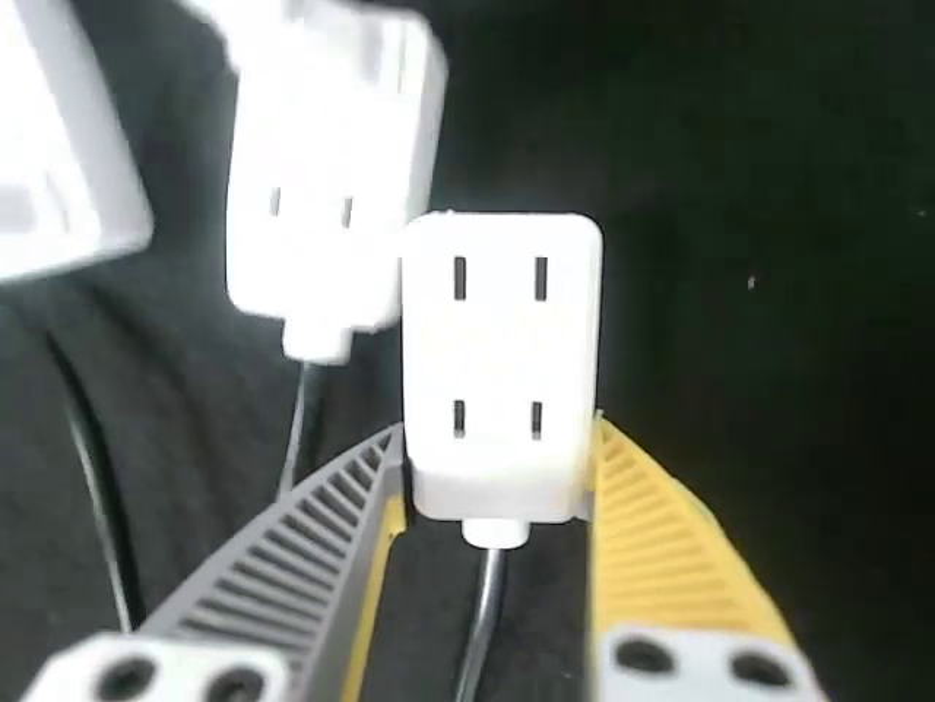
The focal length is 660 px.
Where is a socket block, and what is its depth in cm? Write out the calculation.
Location: (500, 383)
Opposite edges: (495, 549), (503, 214)
Size in the image = sqrt((503 - 495)**2 + (549 - 214)**2) = 335 px
True size ~ 5.5 cm
Depth = focal length * true size / size in the image = 660 * 5.5 / 335 = 10.8 cm
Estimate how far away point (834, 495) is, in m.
0.12
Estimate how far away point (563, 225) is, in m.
0.10
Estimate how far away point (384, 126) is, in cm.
10.3
